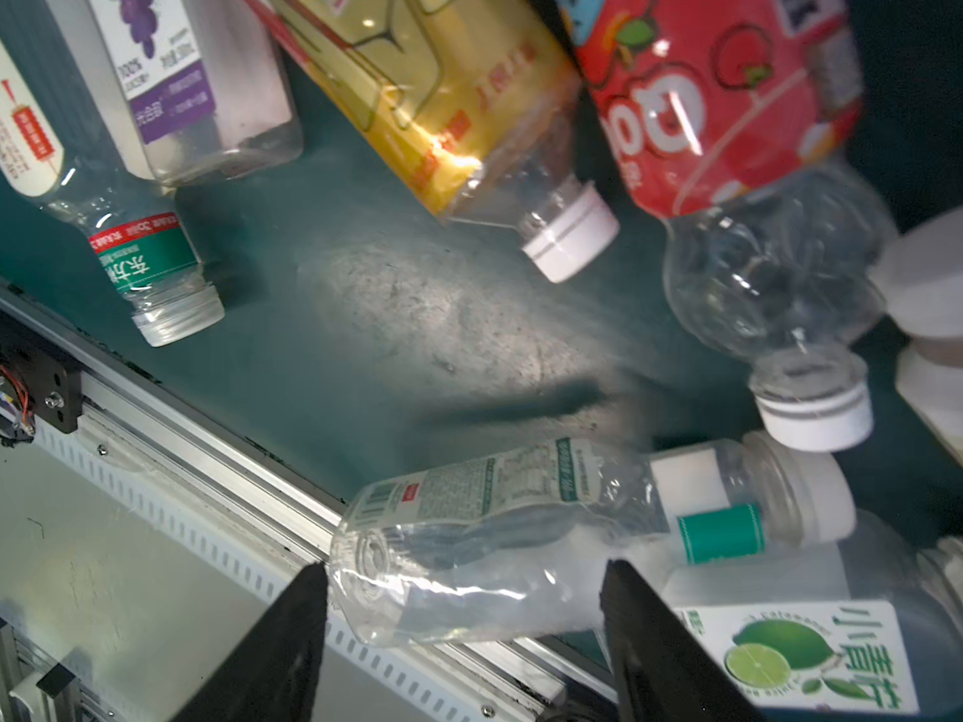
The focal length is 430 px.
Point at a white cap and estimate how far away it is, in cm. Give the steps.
Pixel: (580, 232)
Endpoints: (556, 217), (595, 257)
Size in the image = √((595 − 556)² + (257 − 217)²) = 56 px
True size ≈ 1.8 cm
Distance = focal length × true size / size in the image = 430 × 1.8 / 56 = 13.8 cm
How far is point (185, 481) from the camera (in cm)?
33.7
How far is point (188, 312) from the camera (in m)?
0.232
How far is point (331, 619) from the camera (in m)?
0.330
